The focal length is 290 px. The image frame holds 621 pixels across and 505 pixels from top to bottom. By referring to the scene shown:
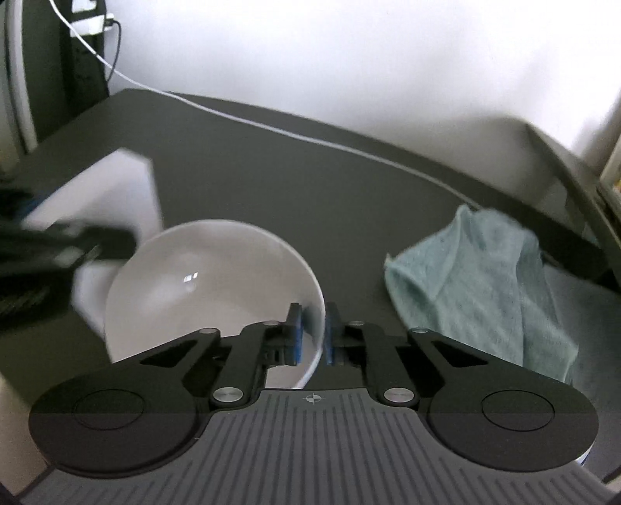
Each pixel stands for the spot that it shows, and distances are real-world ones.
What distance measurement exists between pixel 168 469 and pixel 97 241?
0.099 m

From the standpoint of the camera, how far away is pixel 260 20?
30.9 cm

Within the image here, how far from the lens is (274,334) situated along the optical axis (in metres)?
0.098

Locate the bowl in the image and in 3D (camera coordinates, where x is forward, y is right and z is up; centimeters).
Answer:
(210, 288), at (15.7, -6.1, -2.2)

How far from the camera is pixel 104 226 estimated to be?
0.105 metres

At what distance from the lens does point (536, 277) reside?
27.2 cm

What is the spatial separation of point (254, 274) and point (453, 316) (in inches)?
6.43

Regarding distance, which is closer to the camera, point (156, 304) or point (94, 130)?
point (156, 304)

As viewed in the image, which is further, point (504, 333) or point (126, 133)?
point (126, 133)

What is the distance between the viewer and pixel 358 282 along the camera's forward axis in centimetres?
22.8

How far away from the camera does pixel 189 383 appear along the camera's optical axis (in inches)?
2.48

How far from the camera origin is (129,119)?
0.335m

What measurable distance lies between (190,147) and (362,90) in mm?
245

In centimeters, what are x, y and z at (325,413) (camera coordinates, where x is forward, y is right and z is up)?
(5.2, 0.2, -3.3)

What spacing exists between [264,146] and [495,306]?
306mm

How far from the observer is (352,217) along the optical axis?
0.277 m

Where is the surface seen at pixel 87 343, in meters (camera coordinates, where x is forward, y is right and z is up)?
(0.145, -0.158, -0.065)

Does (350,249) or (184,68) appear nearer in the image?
(350,249)
